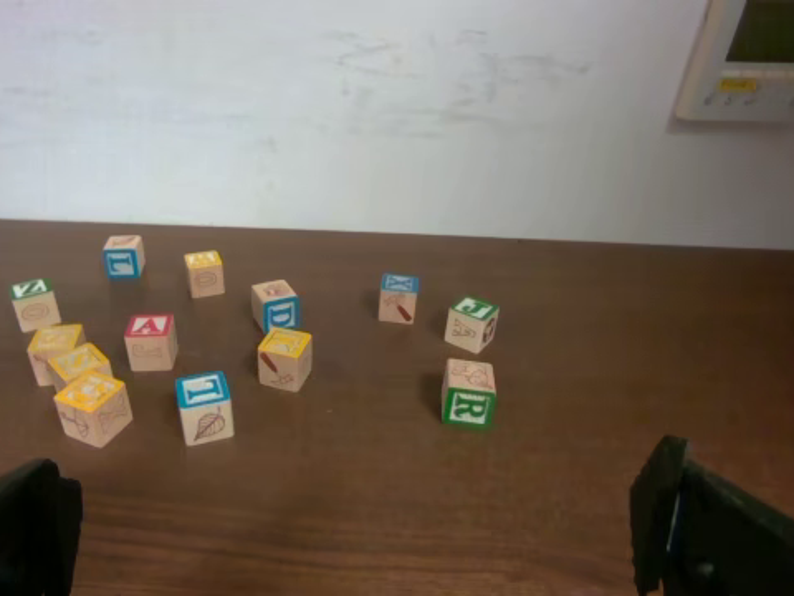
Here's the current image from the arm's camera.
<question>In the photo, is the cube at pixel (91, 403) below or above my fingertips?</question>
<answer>above</answer>
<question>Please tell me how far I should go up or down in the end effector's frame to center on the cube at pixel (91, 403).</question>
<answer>11.9 centimetres down</answer>
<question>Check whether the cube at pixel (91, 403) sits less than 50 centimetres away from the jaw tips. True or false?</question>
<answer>true</answer>
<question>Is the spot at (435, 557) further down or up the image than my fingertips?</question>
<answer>down</answer>
